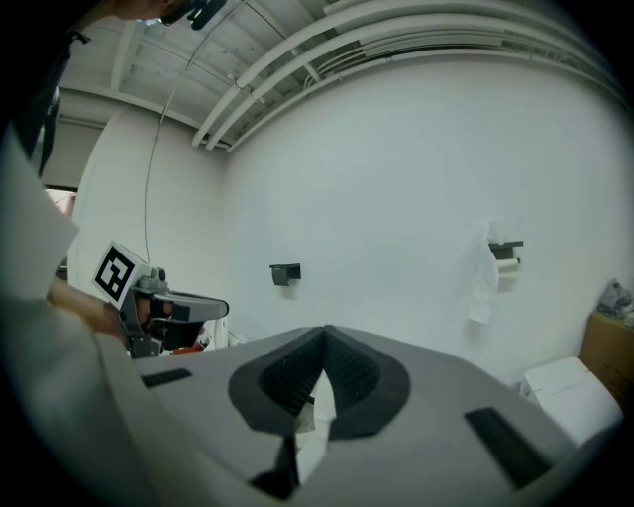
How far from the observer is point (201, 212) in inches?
54.93

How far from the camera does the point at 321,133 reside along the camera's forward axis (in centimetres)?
89.3

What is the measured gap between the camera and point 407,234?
63.9 centimetres

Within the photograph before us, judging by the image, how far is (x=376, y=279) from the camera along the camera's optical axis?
70.7 centimetres

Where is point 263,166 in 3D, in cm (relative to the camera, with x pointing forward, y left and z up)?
(118.9, 53.0, 76.3)

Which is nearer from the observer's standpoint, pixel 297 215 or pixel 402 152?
pixel 402 152

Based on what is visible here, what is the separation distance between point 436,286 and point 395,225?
340 millimetres

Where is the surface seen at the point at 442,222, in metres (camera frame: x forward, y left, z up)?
(0.560, -0.539, 0.132)

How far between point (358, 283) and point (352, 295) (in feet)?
0.243

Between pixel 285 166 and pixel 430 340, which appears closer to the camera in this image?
pixel 430 340

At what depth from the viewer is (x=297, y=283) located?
95.1cm

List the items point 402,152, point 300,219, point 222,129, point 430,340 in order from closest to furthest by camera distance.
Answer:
point 430,340
point 402,152
point 300,219
point 222,129

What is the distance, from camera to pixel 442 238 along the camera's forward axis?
560 millimetres

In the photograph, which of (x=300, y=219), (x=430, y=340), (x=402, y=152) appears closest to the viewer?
(x=430, y=340)

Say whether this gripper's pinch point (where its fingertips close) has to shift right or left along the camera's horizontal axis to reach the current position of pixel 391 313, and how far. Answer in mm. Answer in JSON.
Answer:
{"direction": "right", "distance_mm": 347}

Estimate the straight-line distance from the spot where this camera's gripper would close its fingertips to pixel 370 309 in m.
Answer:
0.703

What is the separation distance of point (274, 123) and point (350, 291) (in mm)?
1650

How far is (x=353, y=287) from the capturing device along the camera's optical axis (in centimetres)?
76.6

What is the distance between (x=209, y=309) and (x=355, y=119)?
117.1 cm

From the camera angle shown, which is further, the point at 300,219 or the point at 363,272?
the point at 300,219

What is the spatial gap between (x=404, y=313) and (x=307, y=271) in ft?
1.912

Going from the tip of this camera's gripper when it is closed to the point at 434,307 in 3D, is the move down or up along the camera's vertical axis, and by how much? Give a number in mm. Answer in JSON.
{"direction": "down", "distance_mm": 201}

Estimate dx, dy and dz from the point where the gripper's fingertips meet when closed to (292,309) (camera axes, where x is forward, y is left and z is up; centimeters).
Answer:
(86.2, 19.2, -34.0)

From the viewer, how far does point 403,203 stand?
64.8 cm

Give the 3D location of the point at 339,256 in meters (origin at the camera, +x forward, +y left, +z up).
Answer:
(0.810, -0.094, -0.029)

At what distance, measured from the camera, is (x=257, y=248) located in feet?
3.843

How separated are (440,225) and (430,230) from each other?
0.169ft
